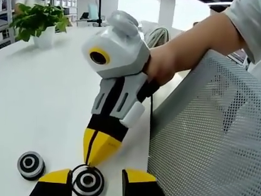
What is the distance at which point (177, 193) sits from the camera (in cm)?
15.0

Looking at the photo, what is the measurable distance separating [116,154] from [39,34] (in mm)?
744

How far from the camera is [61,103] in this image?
0.27 metres

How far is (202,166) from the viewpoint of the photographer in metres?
0.15

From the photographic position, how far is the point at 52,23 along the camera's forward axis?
565mm

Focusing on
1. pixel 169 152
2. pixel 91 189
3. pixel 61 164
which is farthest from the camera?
pixel 169 152

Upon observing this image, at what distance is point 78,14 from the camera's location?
167.25 inches

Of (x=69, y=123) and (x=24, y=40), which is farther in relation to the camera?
(x=24, y=40)

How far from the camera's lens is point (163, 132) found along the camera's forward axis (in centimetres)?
26.1

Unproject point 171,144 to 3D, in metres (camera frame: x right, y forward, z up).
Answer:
(0.078, 0.224, -0.080)

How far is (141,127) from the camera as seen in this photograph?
25.5 centimetres

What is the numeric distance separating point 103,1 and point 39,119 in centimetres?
563.5

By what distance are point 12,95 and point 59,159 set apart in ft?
0.80

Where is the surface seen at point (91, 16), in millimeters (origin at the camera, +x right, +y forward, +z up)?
(-512, 1663, 1245)

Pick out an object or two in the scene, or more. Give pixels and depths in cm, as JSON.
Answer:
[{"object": "wheel", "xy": [88, 181], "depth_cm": 13.3}]

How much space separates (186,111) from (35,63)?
0.54 m

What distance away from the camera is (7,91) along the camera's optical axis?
26.0cm

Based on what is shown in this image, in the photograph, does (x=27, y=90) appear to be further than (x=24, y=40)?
No
